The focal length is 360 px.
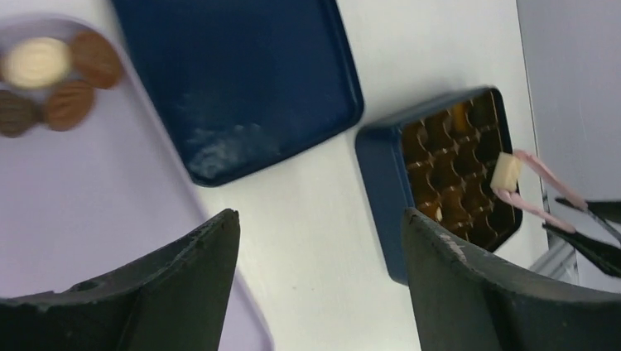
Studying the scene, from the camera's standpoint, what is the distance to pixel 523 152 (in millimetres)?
339

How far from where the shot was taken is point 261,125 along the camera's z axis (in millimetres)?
303

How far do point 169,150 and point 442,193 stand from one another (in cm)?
27.1

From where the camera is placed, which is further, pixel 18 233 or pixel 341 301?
pixel 341 301

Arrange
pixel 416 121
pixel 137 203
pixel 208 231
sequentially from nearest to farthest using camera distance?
pixel 208 231, pixel 137 203, pixel 416 121

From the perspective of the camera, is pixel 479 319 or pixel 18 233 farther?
pixel 18 233

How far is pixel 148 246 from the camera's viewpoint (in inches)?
10.20

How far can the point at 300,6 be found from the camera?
0.32 m

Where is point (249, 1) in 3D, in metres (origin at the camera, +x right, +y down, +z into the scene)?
(-0.050, -0.144, 0.293)

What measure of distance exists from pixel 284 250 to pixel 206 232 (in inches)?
8.41

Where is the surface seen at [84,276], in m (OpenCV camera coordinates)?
(-0.147, 0.066, 0.239)

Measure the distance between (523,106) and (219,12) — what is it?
0.48m

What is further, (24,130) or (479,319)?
(24,130)

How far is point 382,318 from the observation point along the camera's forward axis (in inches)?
15.31

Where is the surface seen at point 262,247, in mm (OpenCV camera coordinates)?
(-41, 62, 308)

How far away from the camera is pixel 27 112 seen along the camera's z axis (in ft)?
0.69

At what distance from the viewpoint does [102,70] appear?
0.743 feet

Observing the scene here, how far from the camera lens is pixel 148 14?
0.25 m

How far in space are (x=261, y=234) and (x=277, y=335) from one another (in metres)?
0.09

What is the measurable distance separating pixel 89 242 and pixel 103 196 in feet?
0.10

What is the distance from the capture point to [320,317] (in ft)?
1.12

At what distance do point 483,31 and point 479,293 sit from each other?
50.6 centimetres

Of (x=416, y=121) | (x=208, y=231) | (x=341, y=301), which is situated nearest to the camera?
(x=208, y=231)
